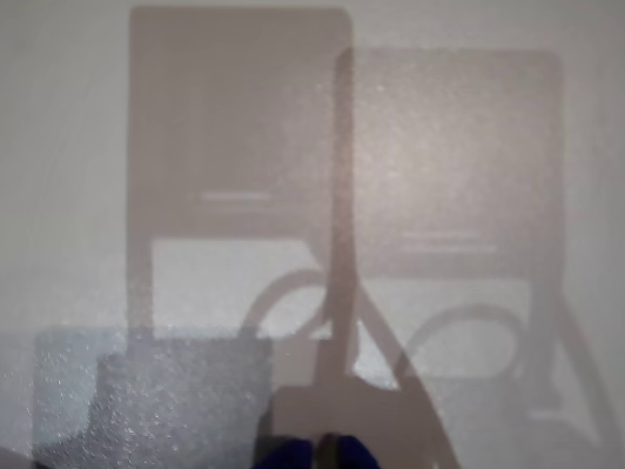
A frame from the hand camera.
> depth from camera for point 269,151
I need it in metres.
0.124 metres
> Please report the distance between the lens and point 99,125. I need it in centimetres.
12.1 centimetres
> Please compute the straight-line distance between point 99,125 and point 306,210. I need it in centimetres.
6.6 centimetres
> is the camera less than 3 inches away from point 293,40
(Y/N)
N
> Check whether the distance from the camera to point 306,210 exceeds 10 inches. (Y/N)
N
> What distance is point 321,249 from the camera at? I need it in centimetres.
12.4 centimetres
